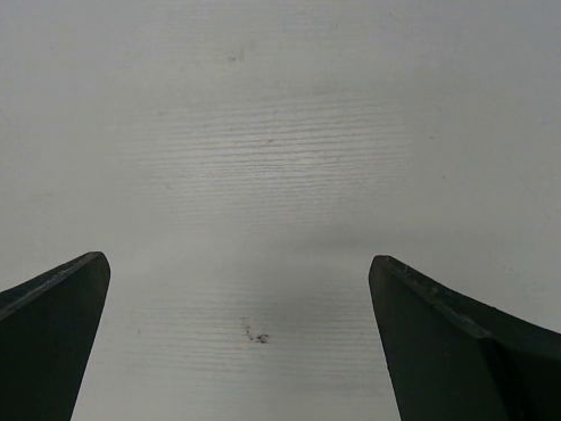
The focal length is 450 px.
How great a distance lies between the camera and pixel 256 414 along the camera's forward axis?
11.51 inches

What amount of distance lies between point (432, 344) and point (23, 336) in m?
0.09

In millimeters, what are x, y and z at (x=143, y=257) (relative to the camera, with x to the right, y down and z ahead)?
(-92, 32, 294)

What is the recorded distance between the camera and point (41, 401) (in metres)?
0.10

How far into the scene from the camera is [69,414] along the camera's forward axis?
0.389 ft

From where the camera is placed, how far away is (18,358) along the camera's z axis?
0.09 metres

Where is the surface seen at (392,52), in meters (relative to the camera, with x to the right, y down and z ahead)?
(0.070, -0.100, 0.286)

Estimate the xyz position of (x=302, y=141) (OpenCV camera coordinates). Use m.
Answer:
(0.014, -0.044, 0.289)

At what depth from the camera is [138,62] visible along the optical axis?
29.4cm

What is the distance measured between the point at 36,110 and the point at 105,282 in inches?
8.25

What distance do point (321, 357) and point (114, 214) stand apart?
6.59 inches

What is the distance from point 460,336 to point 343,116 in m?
0.22

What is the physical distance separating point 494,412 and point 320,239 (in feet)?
0.70

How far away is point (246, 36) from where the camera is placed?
29.0 centimetres

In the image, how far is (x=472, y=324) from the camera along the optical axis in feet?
0.29

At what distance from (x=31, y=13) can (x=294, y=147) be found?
0.677 ft

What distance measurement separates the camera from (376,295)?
5.73 inches

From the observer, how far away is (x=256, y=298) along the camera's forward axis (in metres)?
0.29
